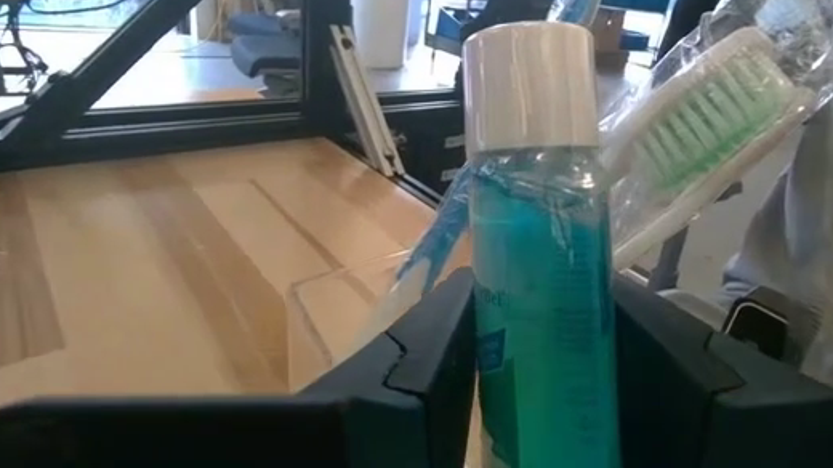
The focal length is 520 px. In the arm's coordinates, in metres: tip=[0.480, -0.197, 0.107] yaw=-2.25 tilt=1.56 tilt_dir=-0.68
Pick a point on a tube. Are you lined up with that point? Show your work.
Tube: pixel (537, 265)
Going straight down, the gripper lands at: (536, 279)
Error right in the picture ≈ -0.005 m
Error up in the picture ≈ -0.023 m (as if seen from straight overhead; perspective puts the point's pixel above the landing spot)
Picture right, in the arm's axes = (cos(yaw), sin(yaw)) = (cos(-2.25), sin(-2.25)) = (-0.628, -0.778)
Picture up, in the arm's axes = (-sin(yaw), cos(yaw)) = (0.778, -0.628)
Move = error right × picture right + error up × picture up = -0.005 × (-0.628, -0.778) + (-0.023) × (0.778, -0.628) = (-0.015, 0.018) m
New position = tip + move = (0.480, -0.197) + (-0.015, 0.018) = (0.465, -0.179) m
Length of the move = √((-0.015)² + 0.018²) = 0.023 m
Lined up (within 0.02 m)? 0.023 ≥ 0.02, so no
